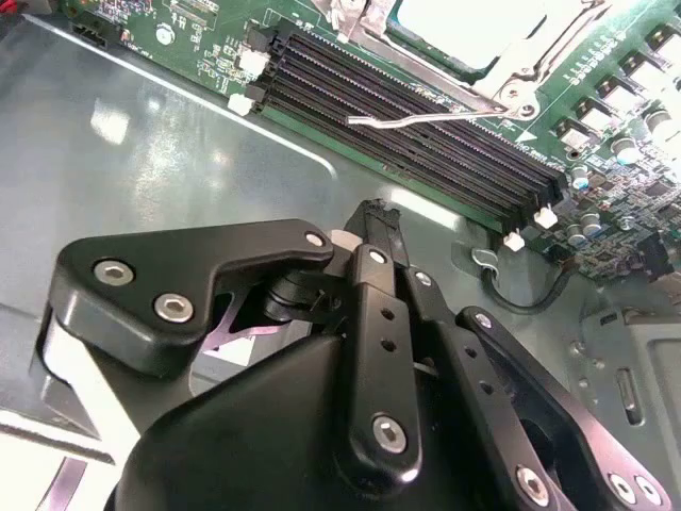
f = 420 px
### Depth to the surface at (348, 275), please.
(A) 26mm
(B) 113mm
(C) 54mm
(D) 12mm
B

### Range to the surface at (433, 320)?
(A) 25mm
(B) 40mm
(C) 103mm
(D) 64mm
C

### The surface at (582, 19) is how far from the camera?
(A) 138mm
(B) 69mm
A

### What distance separates the surface at (176, 297) from the camera?
(A) 74mm
(B) 35mm
(C) 157mm
A

